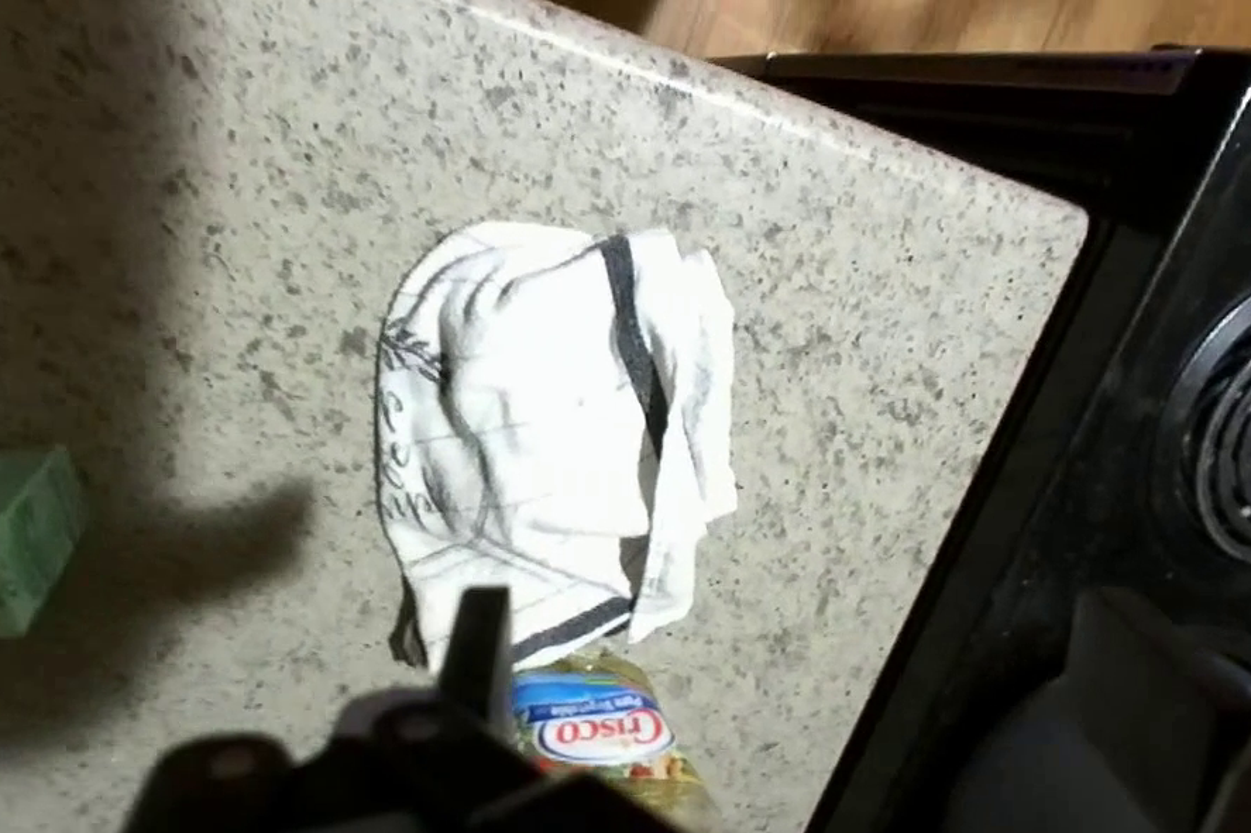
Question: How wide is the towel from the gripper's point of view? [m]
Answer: 0.166

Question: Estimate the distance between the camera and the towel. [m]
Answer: 0.453

